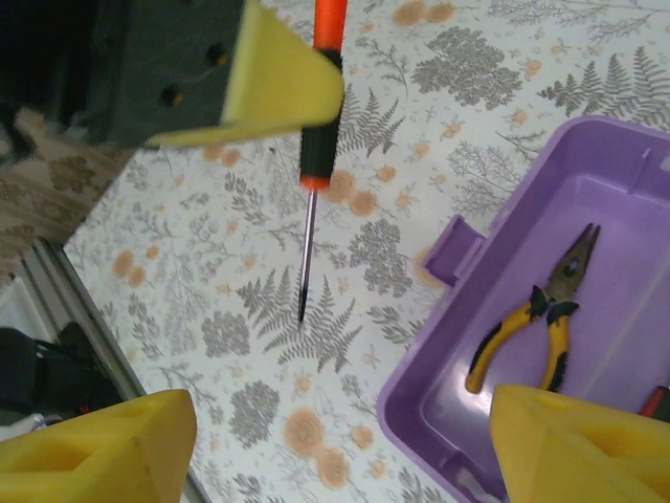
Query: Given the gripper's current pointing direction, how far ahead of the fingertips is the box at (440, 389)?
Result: Approximately 181 mm.
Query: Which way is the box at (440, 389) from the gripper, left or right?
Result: I'd say right.
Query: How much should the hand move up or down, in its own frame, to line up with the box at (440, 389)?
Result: Move 169 mm down.
